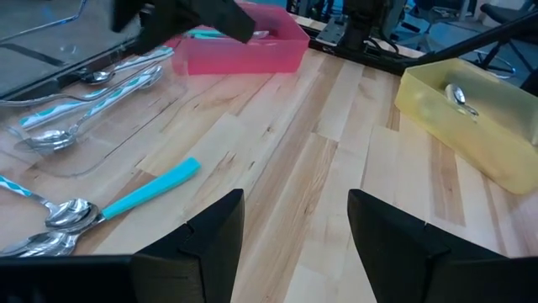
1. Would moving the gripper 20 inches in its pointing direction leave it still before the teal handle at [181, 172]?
No
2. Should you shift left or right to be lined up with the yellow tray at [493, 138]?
Right
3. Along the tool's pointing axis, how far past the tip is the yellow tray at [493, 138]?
26.7 centimeters
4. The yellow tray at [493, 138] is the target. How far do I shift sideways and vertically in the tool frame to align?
Right: 30.0 centimeters, then down: 5.3 centimeters
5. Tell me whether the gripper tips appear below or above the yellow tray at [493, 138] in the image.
Below
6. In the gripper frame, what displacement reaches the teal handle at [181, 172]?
Left: 11.3 centimeters, then down: 7.1 centimeters, then forward: 18.7 centimeters
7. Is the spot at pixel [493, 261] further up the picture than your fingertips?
No
